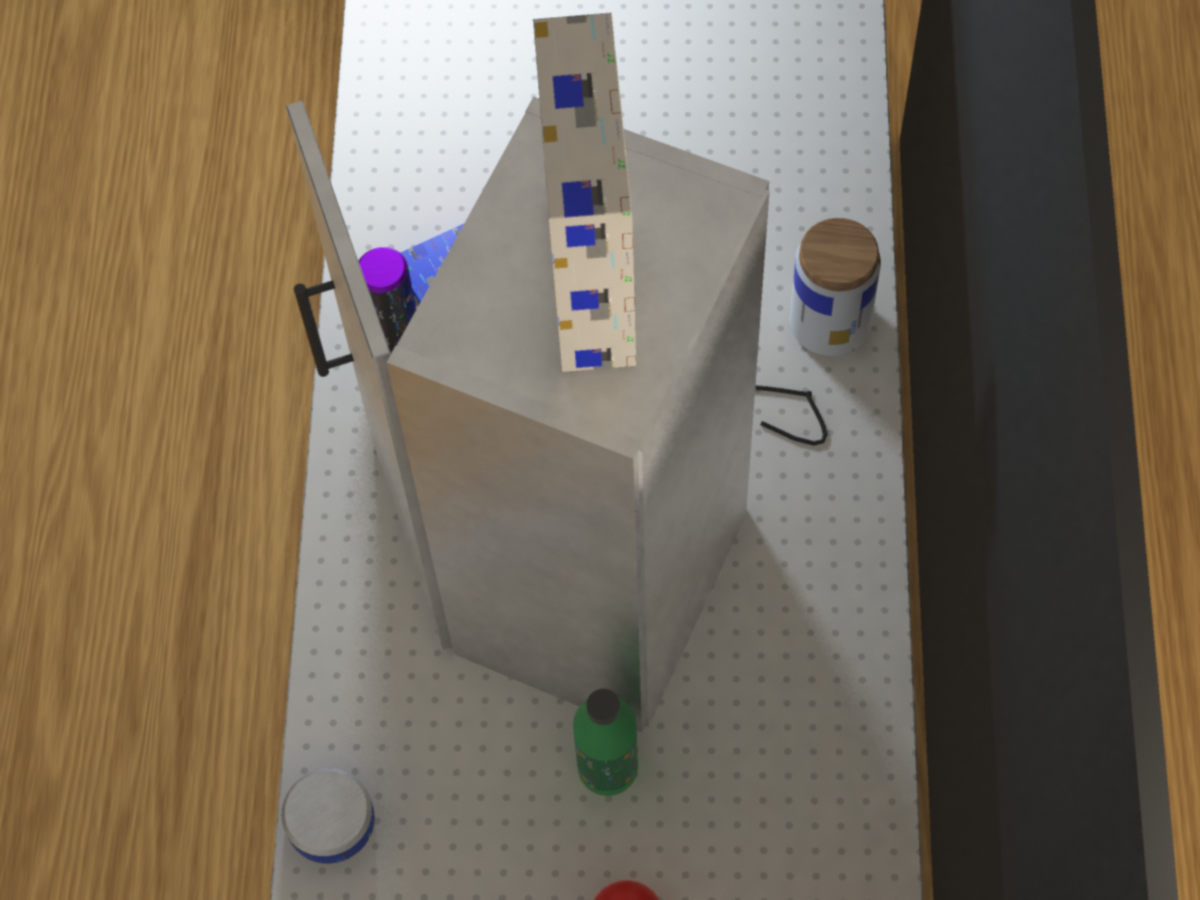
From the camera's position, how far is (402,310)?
233.8cm

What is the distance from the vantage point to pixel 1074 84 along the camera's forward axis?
1.84 meters

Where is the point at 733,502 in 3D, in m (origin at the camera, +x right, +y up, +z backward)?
(0.128, -0.050, -2.204)

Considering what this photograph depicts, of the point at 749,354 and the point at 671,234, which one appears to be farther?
the point at 749,354

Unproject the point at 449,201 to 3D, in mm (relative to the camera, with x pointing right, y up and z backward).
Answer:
(-163, 269, -2492)

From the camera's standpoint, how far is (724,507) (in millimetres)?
2161

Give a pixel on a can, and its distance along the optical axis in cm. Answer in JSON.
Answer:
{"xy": [328, 816], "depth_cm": 215.5}

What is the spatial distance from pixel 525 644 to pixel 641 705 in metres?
0.12

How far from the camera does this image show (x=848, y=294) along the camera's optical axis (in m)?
2.28

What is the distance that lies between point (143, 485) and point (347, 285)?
1405 mm

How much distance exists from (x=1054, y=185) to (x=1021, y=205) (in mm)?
185

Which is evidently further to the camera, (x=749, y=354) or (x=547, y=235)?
(x=749, y=354)

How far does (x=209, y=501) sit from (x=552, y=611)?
1.14 metres

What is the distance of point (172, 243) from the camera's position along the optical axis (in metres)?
3.25

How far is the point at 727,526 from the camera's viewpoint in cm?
222.5

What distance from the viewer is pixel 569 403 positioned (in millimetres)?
1701

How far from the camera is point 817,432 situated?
235.7cm

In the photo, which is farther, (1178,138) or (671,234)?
(1178,138)
